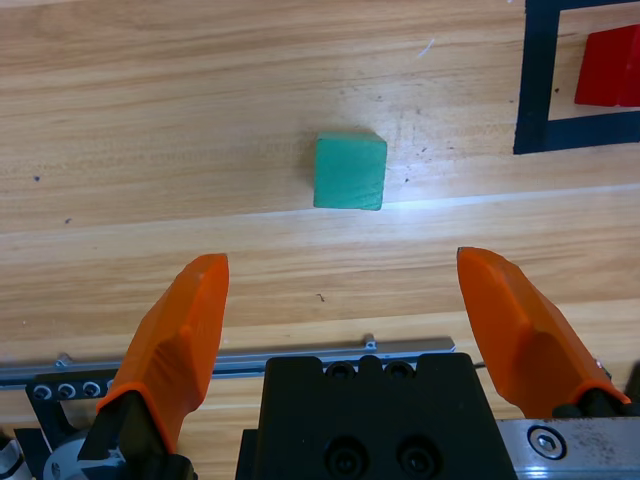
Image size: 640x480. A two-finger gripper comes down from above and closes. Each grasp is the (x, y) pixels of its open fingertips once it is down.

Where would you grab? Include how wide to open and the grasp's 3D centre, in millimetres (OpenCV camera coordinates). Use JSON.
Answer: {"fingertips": [[299, 164], [395, 167]], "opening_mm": 62, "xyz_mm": [18, -50, 254]}

